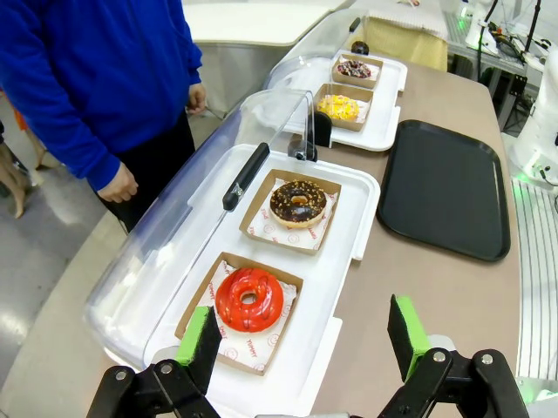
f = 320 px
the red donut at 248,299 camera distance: 42 centimetres.
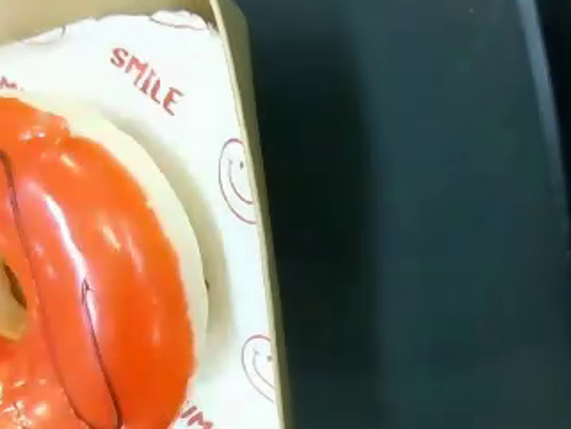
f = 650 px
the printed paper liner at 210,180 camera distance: 13 centimetres.
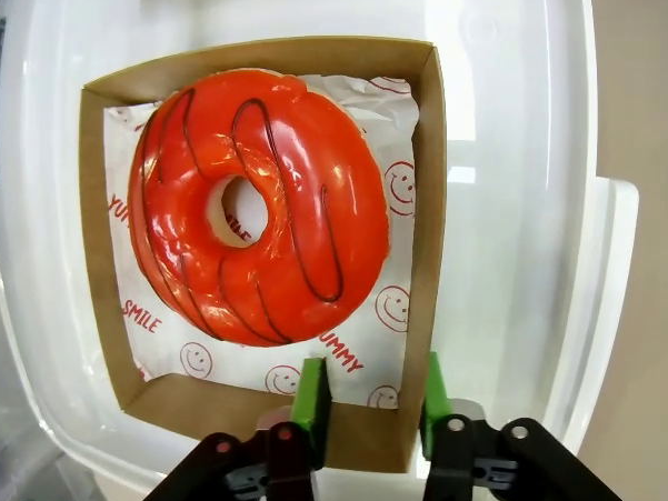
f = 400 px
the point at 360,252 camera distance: 11 centimetres.
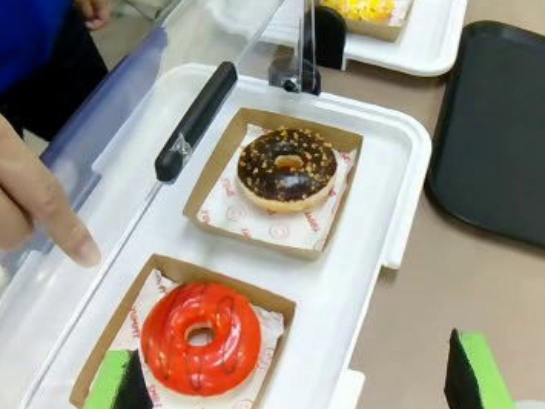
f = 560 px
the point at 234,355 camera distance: 40 centimetres.
